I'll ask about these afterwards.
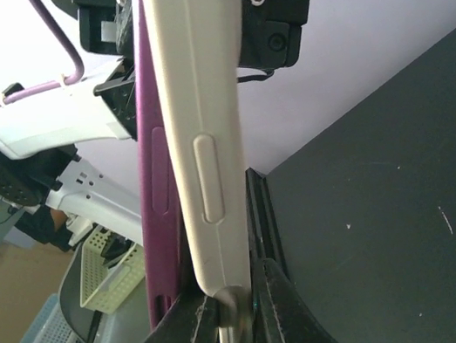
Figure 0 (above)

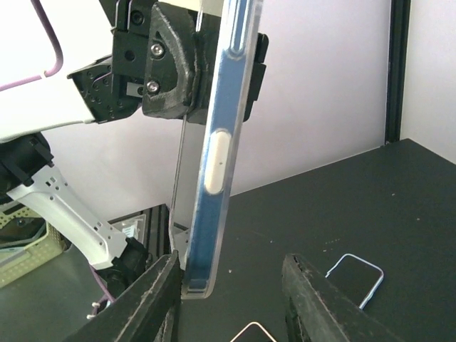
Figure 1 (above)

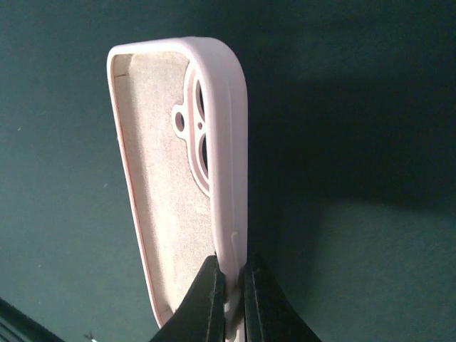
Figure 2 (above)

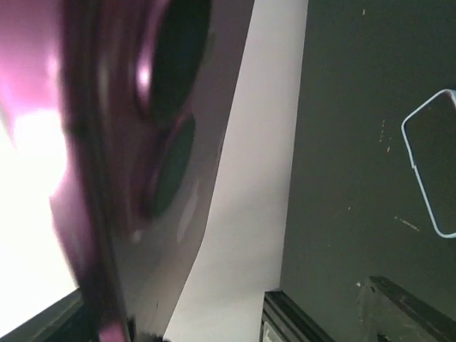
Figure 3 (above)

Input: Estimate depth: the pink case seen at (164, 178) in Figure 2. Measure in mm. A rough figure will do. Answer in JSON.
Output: {"estimate_mm": 119}
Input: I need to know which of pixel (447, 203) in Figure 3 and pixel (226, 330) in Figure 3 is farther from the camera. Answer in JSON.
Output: {"estimate": "pixel (226, 330) in Figure 3"}
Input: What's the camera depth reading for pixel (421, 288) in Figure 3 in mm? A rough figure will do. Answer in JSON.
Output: {"estimate_mm": 388}
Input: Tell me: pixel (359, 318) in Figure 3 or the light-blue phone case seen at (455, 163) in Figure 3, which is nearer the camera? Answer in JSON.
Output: {"estimate": "pixel (359, 318) in Figure 3"}
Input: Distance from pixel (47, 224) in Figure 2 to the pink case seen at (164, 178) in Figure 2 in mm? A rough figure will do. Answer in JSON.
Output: {"estimate_mm": 192}
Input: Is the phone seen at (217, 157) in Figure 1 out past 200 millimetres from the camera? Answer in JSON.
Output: {"estimate": false}
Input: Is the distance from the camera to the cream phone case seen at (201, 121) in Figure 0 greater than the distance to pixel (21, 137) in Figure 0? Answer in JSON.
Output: {"estimate": false}
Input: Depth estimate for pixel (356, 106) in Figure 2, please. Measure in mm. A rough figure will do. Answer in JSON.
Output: {"estimate_mm": 101}
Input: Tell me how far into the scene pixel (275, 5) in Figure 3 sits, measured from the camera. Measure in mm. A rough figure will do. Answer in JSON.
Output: {"estimate_mm": 724}
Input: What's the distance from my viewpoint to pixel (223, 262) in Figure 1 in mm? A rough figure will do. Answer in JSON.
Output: {"estimate_mm": 620}
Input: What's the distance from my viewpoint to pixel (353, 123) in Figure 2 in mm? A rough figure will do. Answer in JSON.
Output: {"estimate_mm": 103}
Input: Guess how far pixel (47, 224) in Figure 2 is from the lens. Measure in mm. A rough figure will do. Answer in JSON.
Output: {"estimate_mm": 249}
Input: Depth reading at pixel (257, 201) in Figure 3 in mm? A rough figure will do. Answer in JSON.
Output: {"estimate_mm": 737}
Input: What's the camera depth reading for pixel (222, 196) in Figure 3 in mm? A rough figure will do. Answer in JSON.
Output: {"estimate_mm": 720}
